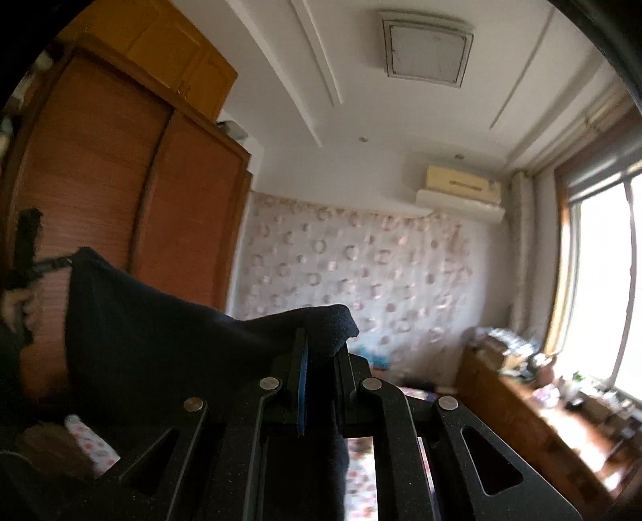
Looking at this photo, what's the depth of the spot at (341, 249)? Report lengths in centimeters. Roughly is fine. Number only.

234

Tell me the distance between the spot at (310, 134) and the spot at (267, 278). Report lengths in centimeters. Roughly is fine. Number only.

154

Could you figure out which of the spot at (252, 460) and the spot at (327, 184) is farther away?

spot at (327, 184)

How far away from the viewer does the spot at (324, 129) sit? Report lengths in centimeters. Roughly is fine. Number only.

220

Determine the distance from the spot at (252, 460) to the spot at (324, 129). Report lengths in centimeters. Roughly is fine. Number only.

263

